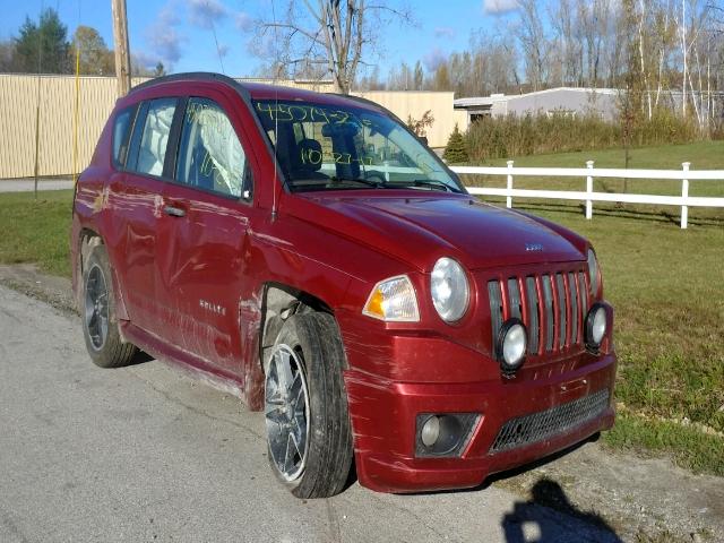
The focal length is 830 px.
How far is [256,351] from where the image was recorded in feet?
14.4

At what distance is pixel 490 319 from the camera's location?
3.62 meters

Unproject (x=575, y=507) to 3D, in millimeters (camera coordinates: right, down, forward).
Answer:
(1031, 1141, 4020)

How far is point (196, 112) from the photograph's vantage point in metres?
5.20

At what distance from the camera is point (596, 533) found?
3.76m

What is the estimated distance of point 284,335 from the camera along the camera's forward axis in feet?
13.5

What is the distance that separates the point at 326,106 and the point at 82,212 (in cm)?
243

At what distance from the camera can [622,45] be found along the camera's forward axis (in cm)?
5281

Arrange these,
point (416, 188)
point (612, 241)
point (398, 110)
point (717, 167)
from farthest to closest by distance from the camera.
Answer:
point (398, 110) → point (717, 167) → point (612, 241) → point (416, 188)

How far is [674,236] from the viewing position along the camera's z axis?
13.6 metres

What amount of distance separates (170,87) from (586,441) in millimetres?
3515

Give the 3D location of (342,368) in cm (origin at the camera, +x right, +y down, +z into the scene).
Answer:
(-9, 44, 378)

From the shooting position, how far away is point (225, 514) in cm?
398

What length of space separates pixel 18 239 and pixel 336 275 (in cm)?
1280

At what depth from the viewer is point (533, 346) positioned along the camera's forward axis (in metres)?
3.79

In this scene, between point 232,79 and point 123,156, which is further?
point 123,156

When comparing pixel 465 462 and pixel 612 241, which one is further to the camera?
pixel 612 241

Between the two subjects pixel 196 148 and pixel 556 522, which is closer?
pixel 556 522

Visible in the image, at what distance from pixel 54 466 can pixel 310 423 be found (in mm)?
1681

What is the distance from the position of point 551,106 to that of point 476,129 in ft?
84.2

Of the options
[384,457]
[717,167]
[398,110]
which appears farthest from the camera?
[398,110]

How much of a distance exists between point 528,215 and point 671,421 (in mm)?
1564

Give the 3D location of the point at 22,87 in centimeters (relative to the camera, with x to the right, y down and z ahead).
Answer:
(-1669, -903, 4081)
